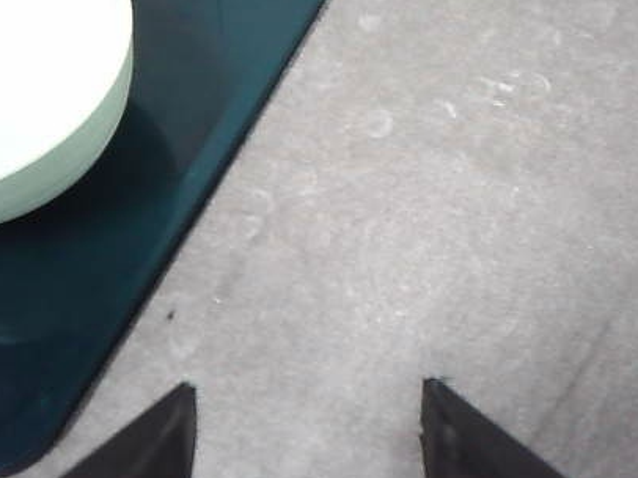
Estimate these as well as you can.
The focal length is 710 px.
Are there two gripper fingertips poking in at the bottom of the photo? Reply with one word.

Yes

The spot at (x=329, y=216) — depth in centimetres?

27.7 centimetres

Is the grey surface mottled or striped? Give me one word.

Mottled

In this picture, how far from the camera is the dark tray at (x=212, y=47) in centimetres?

31.0 centimetres

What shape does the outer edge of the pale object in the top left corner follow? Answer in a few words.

A rounded curve

